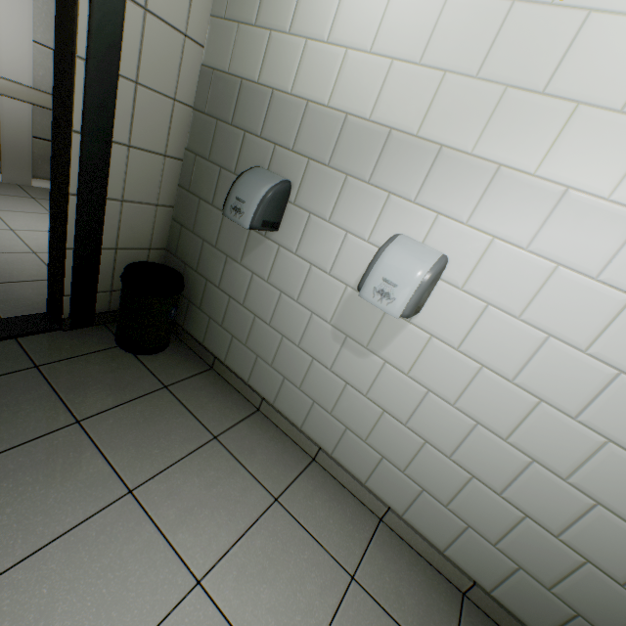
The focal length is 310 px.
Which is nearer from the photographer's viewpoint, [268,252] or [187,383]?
[268,252]

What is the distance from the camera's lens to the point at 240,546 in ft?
4.67

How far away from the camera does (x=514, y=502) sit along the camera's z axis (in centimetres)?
143

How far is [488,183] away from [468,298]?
0.48 meters

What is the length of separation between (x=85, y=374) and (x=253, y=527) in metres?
1.35

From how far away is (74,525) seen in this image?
127cm

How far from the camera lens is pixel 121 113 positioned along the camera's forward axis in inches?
69.6

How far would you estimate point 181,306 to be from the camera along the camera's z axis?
248 centimetres

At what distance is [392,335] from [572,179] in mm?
926

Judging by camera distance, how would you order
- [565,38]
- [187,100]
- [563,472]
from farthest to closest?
1. [187,100]
2. [563,472]
3. [565,38]

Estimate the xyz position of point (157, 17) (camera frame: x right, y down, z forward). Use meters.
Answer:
(-0.83, -1.58, 1.67)

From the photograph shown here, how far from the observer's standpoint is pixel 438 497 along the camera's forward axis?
1615mm

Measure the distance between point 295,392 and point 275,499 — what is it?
0.59 metres

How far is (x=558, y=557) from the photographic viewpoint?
137 centimetres

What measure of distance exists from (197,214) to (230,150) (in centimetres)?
51

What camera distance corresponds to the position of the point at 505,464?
1.42 m

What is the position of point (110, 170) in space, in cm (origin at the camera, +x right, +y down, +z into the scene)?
(-121, -85, 187)

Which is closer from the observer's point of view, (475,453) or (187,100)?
(475,453)

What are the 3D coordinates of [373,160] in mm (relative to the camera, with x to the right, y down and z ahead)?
(288, -729, 1501)

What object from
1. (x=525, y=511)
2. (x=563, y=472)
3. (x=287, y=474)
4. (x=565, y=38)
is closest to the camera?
(x=565, y=38)

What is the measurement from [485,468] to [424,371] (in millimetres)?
518

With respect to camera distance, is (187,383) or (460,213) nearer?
(460,213)

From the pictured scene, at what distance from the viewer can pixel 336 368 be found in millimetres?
1809
